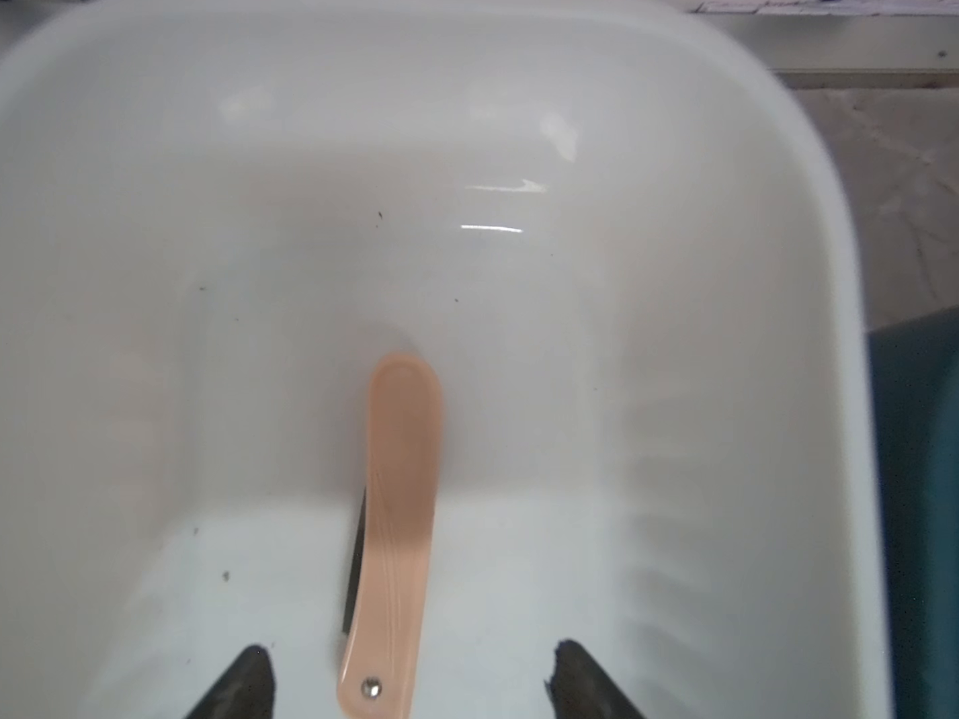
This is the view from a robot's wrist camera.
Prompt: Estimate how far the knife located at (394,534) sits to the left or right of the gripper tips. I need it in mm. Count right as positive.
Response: -5

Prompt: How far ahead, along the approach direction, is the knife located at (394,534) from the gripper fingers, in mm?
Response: 35

